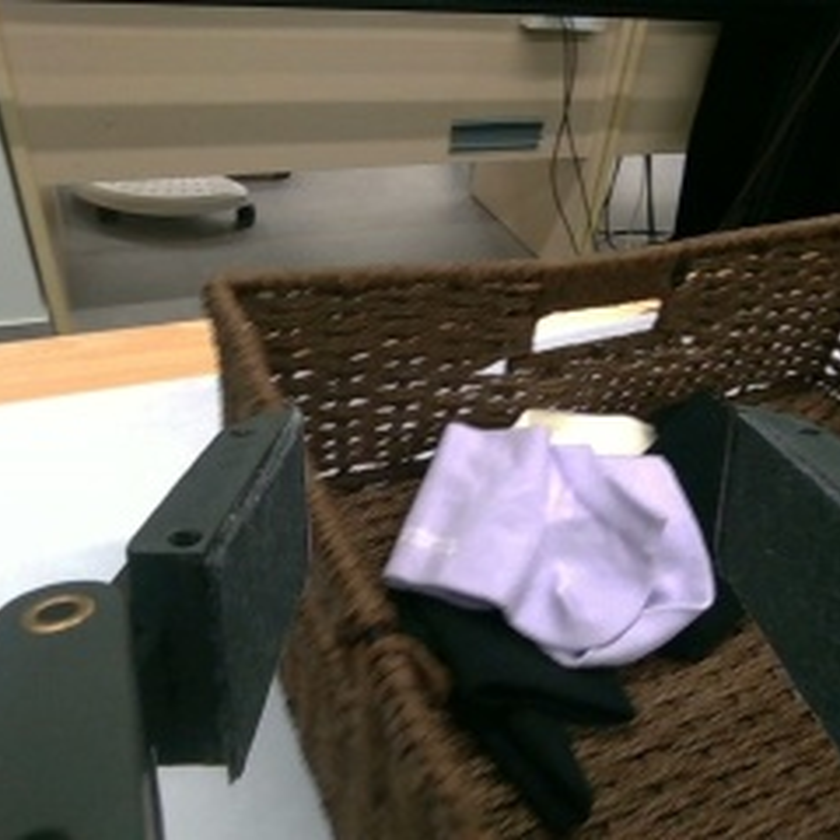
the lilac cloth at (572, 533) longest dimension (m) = 0.127
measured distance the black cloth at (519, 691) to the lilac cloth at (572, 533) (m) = 0.076
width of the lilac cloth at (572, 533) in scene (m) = 0.083
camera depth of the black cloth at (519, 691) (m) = 0.263
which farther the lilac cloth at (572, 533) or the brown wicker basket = brown wicker basket
